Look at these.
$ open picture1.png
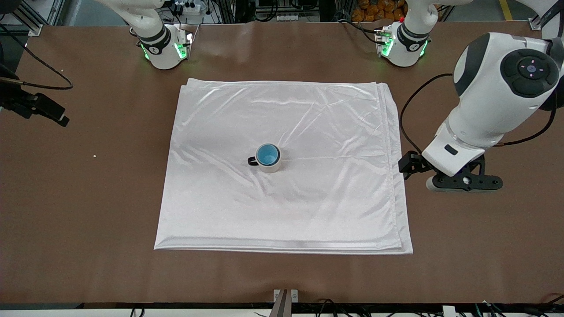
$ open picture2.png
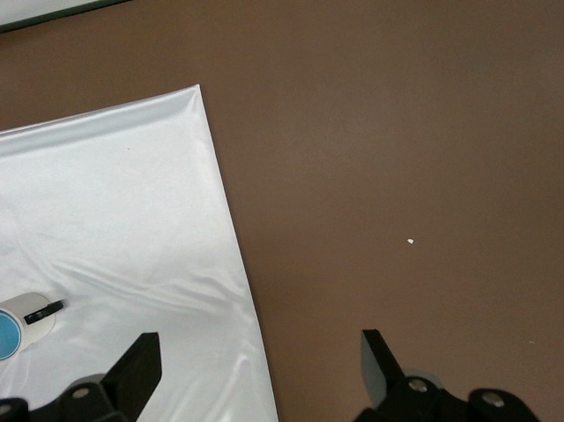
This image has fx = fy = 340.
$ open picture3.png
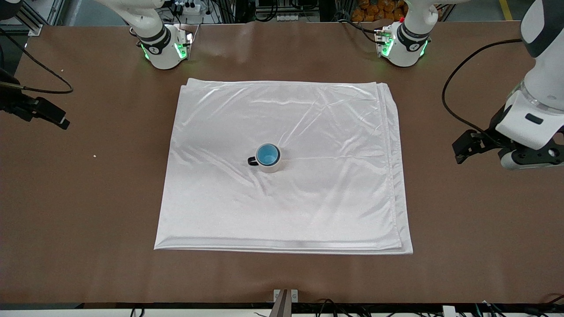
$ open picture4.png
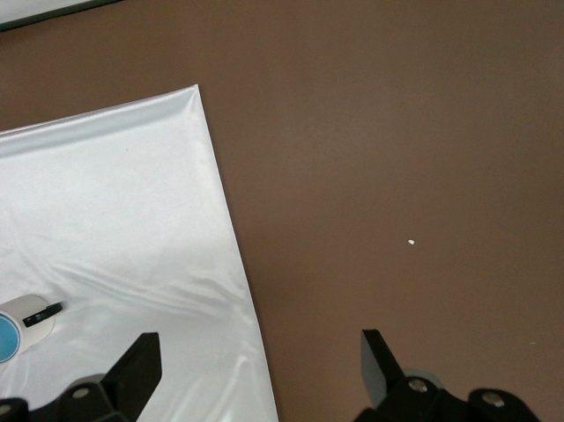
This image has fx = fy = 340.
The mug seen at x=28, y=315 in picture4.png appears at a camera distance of 55.1 centimeters.
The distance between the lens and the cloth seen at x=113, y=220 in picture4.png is 60.4 centimeters.
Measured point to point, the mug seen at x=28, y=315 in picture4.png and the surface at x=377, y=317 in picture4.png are 59.1 centimeters apart.
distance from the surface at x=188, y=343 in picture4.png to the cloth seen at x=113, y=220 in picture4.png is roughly 26.0 centimeters
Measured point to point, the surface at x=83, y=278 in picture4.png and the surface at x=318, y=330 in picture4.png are 43.6 centimeters apart.
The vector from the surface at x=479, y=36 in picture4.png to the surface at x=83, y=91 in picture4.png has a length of 68.7 centimeters.
